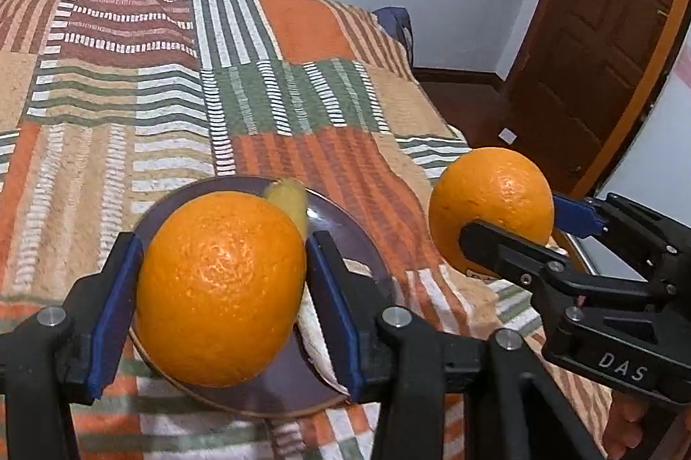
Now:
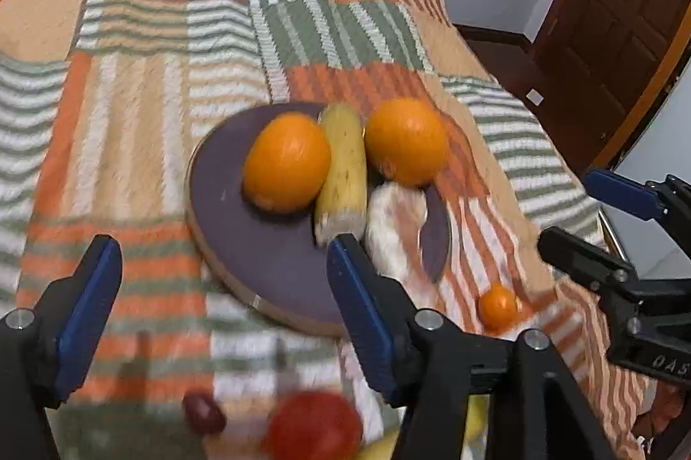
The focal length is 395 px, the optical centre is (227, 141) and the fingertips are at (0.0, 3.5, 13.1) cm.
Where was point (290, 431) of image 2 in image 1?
out of view
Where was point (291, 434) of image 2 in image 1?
out of view
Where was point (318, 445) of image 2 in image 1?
out of view
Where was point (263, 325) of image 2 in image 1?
[192, 407]
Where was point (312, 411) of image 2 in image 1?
out of view
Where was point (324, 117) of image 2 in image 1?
[268, 193]
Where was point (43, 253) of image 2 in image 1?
out of view
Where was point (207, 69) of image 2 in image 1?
[152, 141]
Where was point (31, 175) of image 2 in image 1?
out of view
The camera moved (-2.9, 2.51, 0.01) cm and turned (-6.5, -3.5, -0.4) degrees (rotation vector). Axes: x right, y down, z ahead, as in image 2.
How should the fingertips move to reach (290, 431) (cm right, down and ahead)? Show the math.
Match in image 1: out of view, so can't triangulate
Depth by eye ≈ 14.4 cm
Right of the camera ≈ 2.9 cm
Down from the camera ≈ 13.4 cm
Offset = (right, down, depth) - fingertips = (2.9, 13.4, 14.4) - (0.0, 3.5, 13.1) = (2.9, 9.9, 1.3) cm
Would closing now pinch that exact spot? no
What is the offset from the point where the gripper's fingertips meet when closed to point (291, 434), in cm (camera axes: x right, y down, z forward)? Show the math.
Match in image 1: out of view, so can't triangulate
Depth by eye ≈ 14.3 cm
Right of the camera ≈ 2.9 cm
Down from the camera ≈ 13.5 cm
Offset = (right, down, depth) - fingertips = (2.9, 13.5, 14.3) - (0.0, 3.5, 13.1) = (2.9, 10.0, 1.2) cm
Would closing now pinch that exact spot? no
